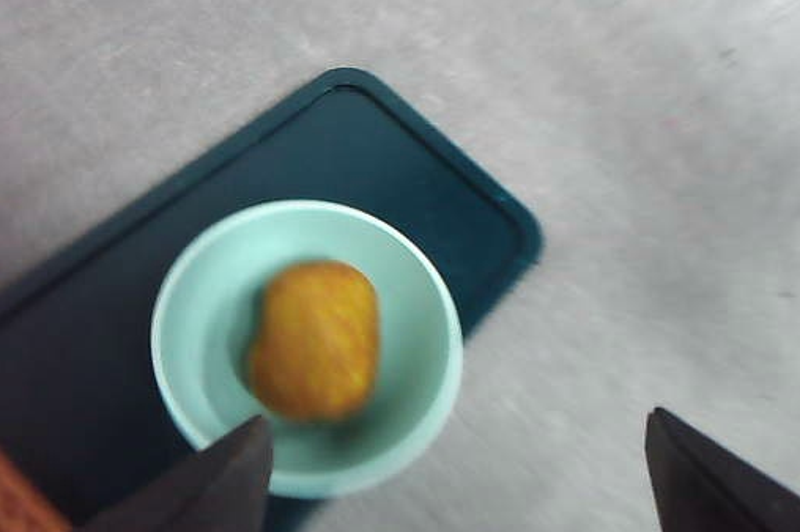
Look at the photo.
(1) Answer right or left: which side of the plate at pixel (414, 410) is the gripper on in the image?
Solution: right
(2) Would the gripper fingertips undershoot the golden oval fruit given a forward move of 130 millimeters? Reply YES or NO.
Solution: YES
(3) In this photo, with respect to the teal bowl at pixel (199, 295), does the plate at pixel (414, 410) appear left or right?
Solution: right
